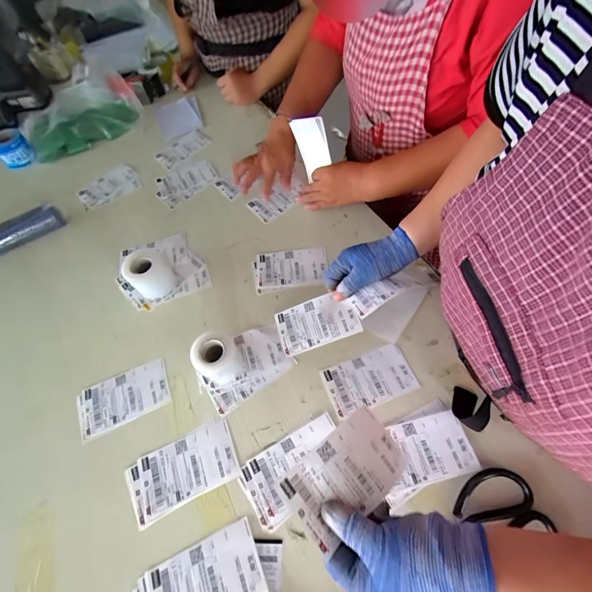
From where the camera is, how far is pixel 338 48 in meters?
0.613

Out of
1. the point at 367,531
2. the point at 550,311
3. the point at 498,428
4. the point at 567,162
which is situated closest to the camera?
the point at 567,162

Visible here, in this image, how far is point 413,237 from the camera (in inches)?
17.32

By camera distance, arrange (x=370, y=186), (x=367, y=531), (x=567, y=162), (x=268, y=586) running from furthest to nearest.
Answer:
(x=370, y=186) → (x=268, y=586) → (x=367, y=531) → (x=567, y=162)

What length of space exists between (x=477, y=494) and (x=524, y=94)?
426 millimetres

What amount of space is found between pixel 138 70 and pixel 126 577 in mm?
1000

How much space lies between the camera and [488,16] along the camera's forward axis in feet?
1.204

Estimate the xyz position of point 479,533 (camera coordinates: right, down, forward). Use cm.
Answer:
(14.9, 19.3, 24.9)

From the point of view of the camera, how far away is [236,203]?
0.640 meters

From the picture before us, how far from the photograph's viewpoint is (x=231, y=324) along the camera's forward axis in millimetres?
522

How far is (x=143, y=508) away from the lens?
0.394 metres

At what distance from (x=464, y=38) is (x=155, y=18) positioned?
2.775 feet

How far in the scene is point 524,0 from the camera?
0.343 m

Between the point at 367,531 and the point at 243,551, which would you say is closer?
the point at 367,531

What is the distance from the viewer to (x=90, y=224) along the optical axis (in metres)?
0.595

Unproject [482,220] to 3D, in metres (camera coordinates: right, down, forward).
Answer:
(0.162, -0.066, 0.266)

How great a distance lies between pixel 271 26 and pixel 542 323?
0.781 metres

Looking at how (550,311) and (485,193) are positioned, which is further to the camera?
(485,193)

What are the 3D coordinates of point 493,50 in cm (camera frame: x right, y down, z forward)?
(24.7, -30.6, 38.2)

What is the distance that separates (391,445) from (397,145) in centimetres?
50.9

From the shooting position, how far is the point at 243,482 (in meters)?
0.404

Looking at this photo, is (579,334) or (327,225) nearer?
(579,334)

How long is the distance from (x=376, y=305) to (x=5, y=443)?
558mm
